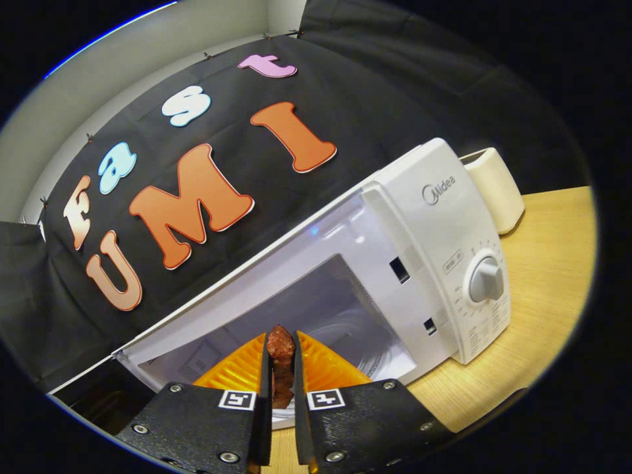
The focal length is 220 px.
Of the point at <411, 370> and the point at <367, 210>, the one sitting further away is the point at <411, 370>.
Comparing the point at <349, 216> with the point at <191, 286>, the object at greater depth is the point at <191, 286>.
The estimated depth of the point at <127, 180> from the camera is 45.1 centimeters.
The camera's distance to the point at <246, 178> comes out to 51.5 centimeters.
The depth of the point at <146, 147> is 45.9 centimeters.
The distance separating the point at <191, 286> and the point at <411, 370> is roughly 57.8 centimeters.
